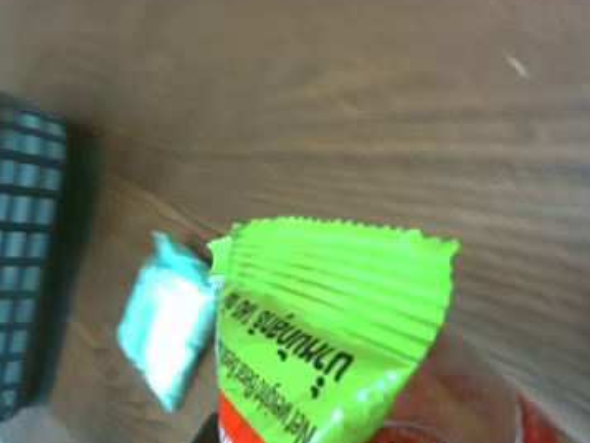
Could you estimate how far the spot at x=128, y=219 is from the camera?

roughly 49.7 centimetres

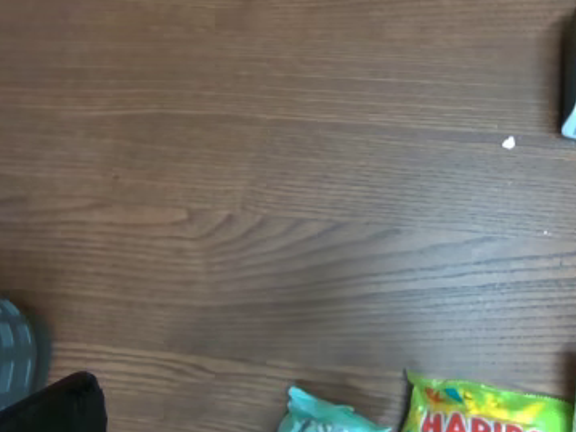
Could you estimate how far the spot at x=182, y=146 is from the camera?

roughly 49.1 centimetres

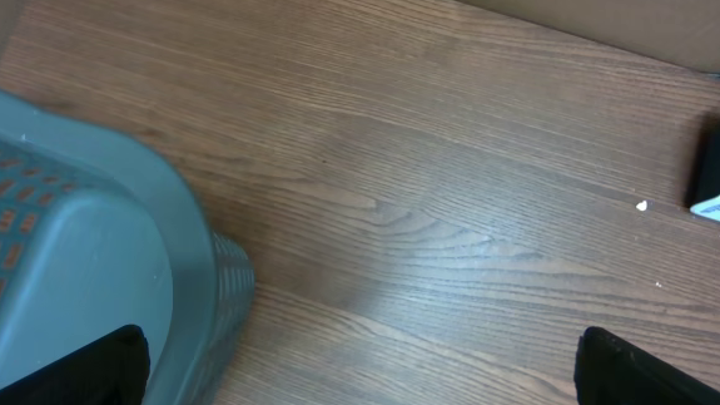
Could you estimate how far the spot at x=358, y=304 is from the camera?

roughly 43.3 centimetres

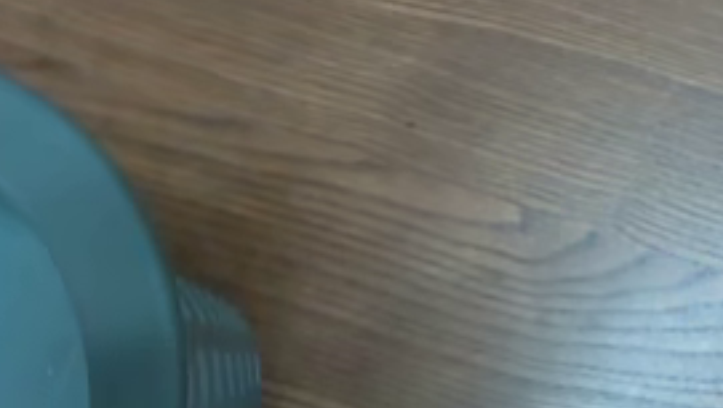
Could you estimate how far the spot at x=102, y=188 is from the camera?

roughly 18.0 centimetres

